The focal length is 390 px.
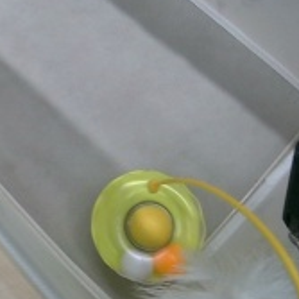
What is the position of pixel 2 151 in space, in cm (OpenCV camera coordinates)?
(-13.8, 0.2, 35.1)

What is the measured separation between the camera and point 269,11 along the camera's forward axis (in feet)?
1.187

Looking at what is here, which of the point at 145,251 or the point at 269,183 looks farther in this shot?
the point at 269,183

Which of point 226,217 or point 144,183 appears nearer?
point 144,183

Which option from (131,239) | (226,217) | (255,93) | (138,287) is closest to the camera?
(131,239)

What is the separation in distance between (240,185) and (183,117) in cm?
8.1

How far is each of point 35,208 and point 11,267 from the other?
0.056 meters

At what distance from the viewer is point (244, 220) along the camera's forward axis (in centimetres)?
36.9

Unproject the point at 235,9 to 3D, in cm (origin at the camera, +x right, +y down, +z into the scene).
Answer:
(8.1, -13.5, 38.8)

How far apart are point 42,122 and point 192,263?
0.182 metres

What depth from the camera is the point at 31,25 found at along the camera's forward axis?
1.241 ft

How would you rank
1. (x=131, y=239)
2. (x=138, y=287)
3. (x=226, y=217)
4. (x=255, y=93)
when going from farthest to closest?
(x=255, y=93) > (x=226, y=217) > (x=138, y=287) > (x=131, y=239)

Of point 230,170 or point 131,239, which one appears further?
point 230,170

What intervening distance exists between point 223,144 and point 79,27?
18.1 cm

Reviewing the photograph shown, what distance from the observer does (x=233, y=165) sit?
381 millimetres

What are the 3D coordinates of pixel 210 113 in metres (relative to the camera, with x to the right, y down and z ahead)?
(0.056, -0.035, 0.386)

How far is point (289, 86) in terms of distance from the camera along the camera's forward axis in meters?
0.401

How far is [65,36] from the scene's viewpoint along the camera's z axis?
1.250 ft

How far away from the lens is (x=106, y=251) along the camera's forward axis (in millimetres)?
316

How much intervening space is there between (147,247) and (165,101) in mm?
143

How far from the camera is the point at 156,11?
399 millimetres

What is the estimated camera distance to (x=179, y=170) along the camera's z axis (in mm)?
373

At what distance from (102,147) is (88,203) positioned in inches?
2.10
